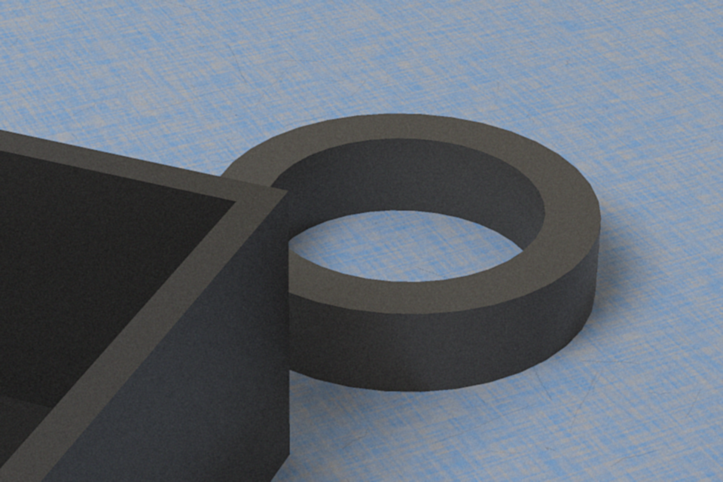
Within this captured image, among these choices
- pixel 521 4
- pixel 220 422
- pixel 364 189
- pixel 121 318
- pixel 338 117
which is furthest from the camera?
pixel 521 4

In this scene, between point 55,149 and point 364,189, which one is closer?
point 55,149

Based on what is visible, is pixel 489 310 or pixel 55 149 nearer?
pixel 55 149

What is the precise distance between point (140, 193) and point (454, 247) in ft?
0.464

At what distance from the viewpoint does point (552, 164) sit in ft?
2.061

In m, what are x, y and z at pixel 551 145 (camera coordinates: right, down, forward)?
(0.058, -0.029, 0.687)

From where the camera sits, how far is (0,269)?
0.546 m

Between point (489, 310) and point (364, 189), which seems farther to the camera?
point (364, 189)

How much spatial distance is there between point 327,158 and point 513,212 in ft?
0.180

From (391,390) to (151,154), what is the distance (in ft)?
0.464

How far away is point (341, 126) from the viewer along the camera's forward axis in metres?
0.645

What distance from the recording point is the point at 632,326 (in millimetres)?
602

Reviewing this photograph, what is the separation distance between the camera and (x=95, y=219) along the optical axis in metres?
0.527

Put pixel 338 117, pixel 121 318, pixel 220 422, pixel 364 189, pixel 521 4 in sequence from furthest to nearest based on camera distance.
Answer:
pixel 521 4, pixel 338 117, pixel 364 189, pixel 121 318, pixel 220 422

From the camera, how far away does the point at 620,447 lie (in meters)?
0.556

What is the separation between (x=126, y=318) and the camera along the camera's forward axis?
538 mm

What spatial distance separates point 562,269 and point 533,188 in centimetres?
4.4

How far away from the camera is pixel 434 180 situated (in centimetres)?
64.6

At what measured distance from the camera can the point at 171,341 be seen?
0.466 meters

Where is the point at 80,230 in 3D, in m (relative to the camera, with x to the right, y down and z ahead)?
(-0.066, -0.003, 0.530)

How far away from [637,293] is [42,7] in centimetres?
25.5

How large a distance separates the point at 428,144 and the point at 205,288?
175mm

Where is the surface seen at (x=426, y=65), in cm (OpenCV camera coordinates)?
(2.1, -5.7, 73.1)
